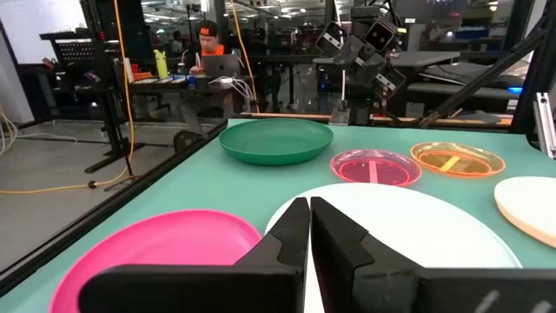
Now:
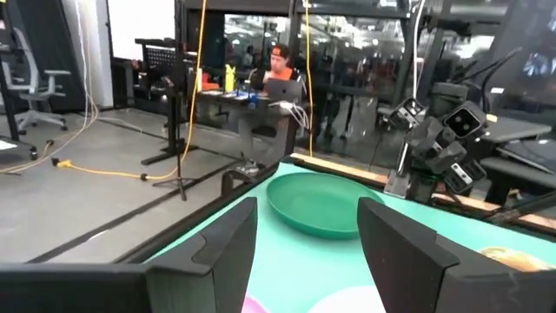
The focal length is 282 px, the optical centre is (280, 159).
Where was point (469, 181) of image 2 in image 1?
[393, 87]
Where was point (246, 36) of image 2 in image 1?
[170, 23]
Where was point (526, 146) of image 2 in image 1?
[442, 68]
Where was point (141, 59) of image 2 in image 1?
[54, 57]
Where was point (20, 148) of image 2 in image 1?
out of view
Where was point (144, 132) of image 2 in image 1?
[80, 141]
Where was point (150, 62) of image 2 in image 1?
[66, 59]
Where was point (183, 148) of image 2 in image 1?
[128, 148]
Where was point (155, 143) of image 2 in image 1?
[95, 149]
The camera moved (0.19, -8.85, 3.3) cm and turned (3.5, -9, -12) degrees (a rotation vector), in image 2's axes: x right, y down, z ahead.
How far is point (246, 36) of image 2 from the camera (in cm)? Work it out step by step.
Same point in image 1: (170, 23)
Lens distortion: small
Corrected for the turn = (170, 23) rotated by (-3.5, 9, 12) degrees = (247, 34)
Parallax in y = 34 - 36 = -2 px, too small to triangulate
Depth by eye ≈ 353.1 cm
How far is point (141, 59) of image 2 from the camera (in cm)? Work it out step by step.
Same point in image 1: (54, 57)
Lens distortion: small
Corrected for the turn = (54, 57) rotated by (-3.5, 9, 12) degrees = (143, 50)
Parallax in y = 50 - 59 = -9 px, too small to triangulate
Depth by eye ≈ 227.8 cm
